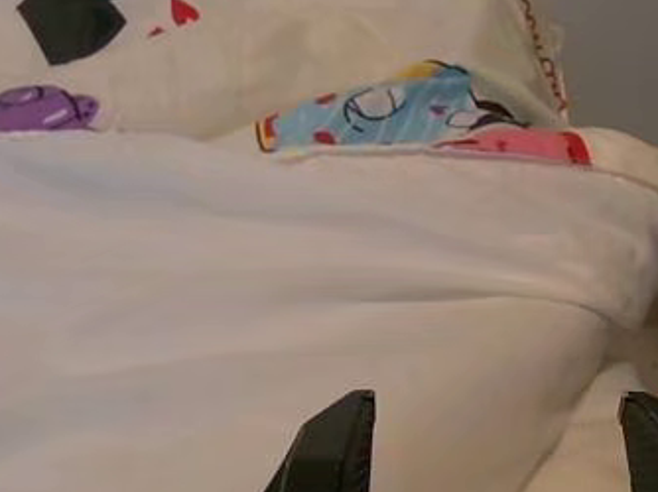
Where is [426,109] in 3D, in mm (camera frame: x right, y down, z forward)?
(57, -79, 471)

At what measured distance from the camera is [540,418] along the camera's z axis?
30.0 centimetres

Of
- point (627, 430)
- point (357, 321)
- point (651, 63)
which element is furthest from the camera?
point (651, 63)

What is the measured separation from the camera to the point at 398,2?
0.59m

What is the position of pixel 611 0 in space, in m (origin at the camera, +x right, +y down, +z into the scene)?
(0.300, -0.260, 0.847)

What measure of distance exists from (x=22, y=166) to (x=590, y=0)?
2.125 ft

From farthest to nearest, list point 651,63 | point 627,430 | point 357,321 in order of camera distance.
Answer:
point 651,63
point 357,321
point 627,430

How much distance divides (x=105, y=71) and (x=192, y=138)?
0.06 m

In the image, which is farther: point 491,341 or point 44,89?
point 44,89

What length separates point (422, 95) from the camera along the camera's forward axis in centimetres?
48.1

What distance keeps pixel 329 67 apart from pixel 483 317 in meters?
0.24

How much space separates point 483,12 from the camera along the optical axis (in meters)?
0.59

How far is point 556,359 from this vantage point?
1.064 ft

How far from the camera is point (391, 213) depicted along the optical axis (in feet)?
1.23

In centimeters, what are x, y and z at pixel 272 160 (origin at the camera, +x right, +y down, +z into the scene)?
(-2.7, -4.2, 40.9)

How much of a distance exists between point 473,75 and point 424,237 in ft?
0.60

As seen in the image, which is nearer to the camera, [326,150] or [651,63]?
[326,150]

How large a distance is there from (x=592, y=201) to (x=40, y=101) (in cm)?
29.3

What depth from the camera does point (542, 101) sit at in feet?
1.67

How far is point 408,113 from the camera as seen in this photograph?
466mm

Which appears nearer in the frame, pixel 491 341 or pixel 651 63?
pixel 491 341

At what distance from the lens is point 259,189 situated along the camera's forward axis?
390mm

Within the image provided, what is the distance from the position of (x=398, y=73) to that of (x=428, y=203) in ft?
0.50
